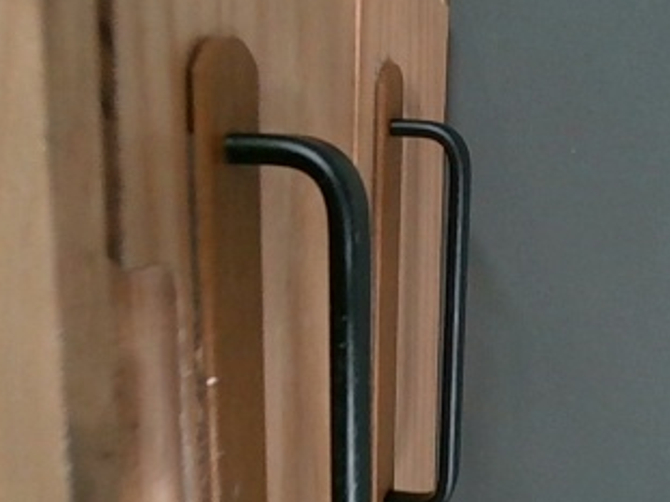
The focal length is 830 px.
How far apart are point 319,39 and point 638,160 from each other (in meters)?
0.23

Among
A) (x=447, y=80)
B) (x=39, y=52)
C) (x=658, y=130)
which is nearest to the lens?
(x=39, y=52)

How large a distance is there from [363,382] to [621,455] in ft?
1.04

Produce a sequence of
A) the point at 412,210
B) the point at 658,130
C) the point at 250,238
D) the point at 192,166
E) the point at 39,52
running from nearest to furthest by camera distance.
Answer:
the point at 39,52
the point at 192,166
the point at 250,238
the point at 412,210
the point at 658,130

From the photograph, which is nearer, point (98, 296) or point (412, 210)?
point (98, 296)

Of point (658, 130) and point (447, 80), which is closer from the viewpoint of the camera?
point (658, 130)

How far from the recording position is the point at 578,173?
0.44 m

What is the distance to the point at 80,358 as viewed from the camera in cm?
15.4

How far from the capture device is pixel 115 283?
16.4 centimetres

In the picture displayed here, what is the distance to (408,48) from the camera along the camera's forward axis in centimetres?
36.1

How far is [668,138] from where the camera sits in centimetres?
41.8

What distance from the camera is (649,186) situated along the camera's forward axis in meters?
0.42

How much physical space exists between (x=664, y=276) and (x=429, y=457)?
0.16 meters

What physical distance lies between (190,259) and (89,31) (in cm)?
5.5

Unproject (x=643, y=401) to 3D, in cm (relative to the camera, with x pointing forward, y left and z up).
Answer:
(44.5, -17.3, -8.5)

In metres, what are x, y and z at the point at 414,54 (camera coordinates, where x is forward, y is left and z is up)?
(0.369, -0.036, 0.087)

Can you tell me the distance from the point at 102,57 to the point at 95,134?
0.01m

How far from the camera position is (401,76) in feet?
1.13

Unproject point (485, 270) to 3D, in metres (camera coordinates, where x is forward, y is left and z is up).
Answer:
(0.462, -0.085, -0.011)

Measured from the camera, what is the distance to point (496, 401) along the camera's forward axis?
18.61 inches

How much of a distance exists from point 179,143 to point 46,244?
45 millimetres

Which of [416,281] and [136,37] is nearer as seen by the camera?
[136,37]

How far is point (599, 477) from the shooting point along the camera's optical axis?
460mm
